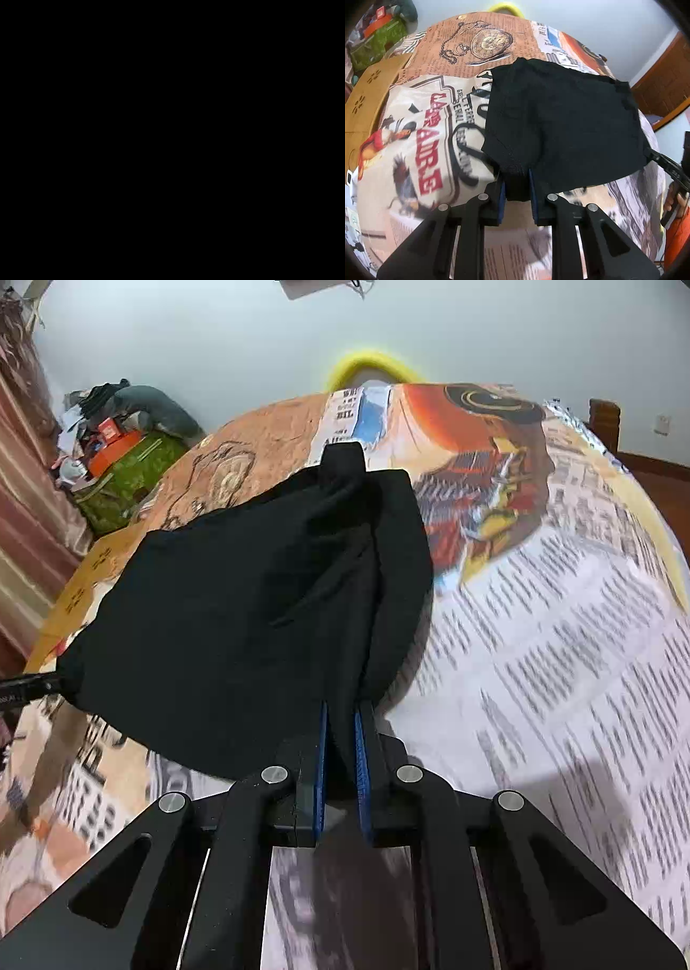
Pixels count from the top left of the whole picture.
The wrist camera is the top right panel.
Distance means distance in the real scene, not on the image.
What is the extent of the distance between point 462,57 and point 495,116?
11.09 inches

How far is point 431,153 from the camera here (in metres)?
0.14

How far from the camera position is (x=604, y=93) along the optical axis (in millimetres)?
195

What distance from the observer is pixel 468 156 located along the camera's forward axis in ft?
0.49

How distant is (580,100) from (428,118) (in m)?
0.24

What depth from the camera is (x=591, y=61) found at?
390 mm

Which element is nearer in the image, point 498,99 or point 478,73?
point 498,99

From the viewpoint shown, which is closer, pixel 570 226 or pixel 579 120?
pixel 570 226

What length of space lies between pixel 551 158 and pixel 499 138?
0.180ft

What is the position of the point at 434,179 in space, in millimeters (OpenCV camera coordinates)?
(-98, 47, 129)

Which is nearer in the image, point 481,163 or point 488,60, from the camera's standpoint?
point 481,163

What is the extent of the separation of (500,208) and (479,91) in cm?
19.7

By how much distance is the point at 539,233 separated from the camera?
0.11 metres

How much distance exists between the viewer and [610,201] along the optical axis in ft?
0.47

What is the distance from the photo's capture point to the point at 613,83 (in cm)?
21.9

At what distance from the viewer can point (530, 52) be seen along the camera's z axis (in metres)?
0.30

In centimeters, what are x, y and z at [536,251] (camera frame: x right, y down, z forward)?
(1.9, 11.4, 9.7)
